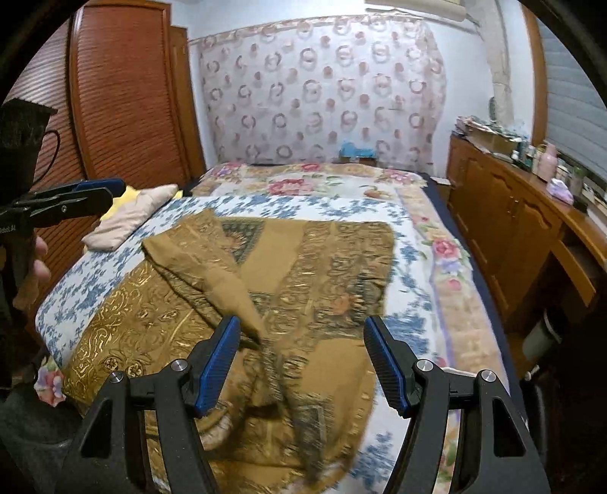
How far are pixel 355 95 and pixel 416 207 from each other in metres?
1.27

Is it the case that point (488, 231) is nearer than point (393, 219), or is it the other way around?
point (393, 219)

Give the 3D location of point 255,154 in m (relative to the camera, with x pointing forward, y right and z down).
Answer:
(2.092, -0.467, -1.015)

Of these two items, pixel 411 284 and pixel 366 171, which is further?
pixel 366 171

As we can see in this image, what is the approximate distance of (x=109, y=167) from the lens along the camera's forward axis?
0.73 metres

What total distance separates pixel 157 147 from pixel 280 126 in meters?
1.21

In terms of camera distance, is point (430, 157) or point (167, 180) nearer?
point (167, 180)

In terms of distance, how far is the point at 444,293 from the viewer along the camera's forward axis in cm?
58.9

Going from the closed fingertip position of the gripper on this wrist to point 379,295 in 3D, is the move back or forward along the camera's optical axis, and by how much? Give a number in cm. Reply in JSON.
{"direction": "forward", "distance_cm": 11.3}

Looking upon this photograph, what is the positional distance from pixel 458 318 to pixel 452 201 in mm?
1645

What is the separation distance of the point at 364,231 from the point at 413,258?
0.08m

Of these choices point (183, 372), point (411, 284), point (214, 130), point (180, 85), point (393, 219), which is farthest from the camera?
point (214, 130)

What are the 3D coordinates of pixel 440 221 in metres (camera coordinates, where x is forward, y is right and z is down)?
(0.903, 0.595, -0.167)

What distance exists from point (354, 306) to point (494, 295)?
54.14 inches

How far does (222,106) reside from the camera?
181.6 cm

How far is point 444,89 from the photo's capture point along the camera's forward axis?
1342mm

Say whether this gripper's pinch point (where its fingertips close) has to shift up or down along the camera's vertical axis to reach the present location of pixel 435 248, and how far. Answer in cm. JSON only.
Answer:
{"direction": "up", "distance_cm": 7.8}

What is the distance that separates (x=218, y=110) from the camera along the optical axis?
6.060 feet

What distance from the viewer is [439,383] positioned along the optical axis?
0.06m

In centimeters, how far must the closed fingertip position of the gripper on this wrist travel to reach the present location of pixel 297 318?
11.0

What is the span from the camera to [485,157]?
1.11m

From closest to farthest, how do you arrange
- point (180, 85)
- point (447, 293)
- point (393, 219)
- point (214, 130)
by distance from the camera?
point (393, 219) < point (447, 293) < point (180, 85) < point (214, 130)

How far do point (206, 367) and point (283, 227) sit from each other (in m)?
0.30

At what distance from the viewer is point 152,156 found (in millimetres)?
985

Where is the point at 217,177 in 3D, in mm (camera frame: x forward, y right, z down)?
(1380, -548, -524)

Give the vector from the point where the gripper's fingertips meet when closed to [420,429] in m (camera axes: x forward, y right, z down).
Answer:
(-0.082, 0.031, 0.010)

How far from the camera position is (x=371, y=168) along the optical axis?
4.475 feet
